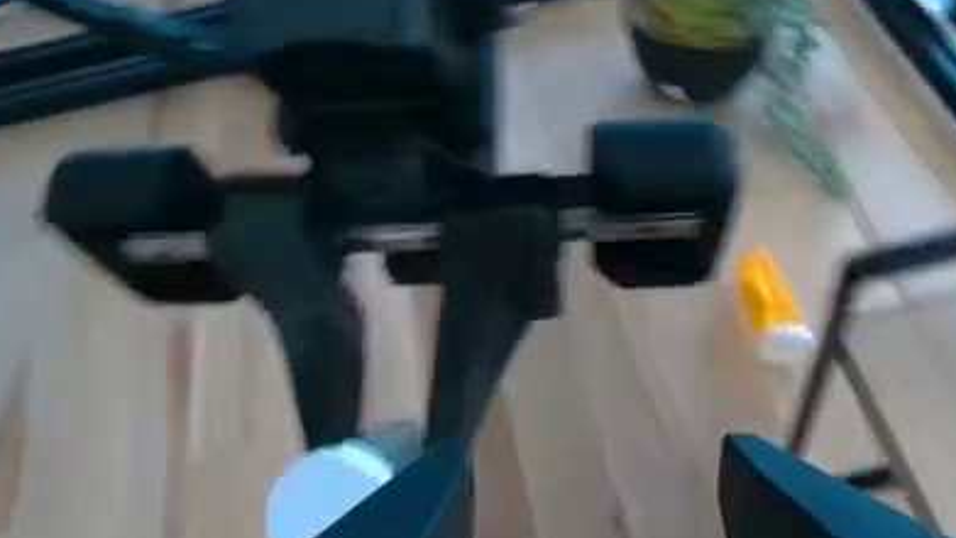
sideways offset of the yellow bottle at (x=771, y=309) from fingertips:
0.116 m to the right
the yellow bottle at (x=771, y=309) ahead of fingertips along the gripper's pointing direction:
0.305 m
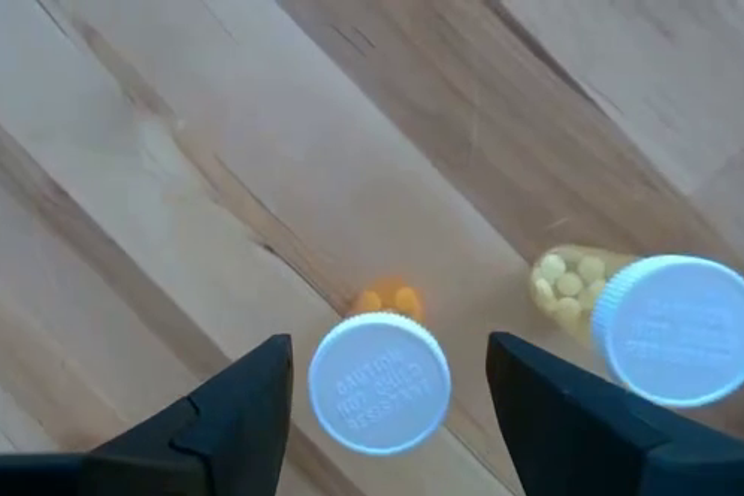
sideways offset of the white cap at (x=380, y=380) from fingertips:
0.005 m to the left
